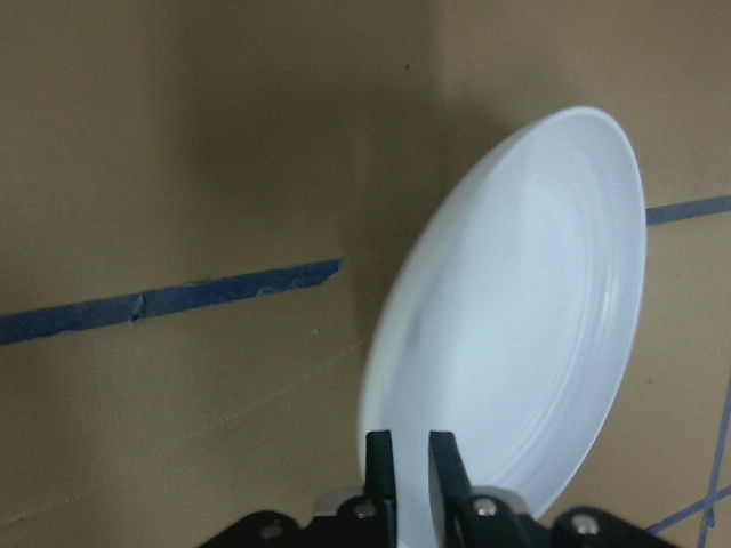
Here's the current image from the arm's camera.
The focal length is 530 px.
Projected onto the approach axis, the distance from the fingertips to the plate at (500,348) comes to 0.103 metres.
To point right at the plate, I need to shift 0.052 metres right and 0.010 metres up.
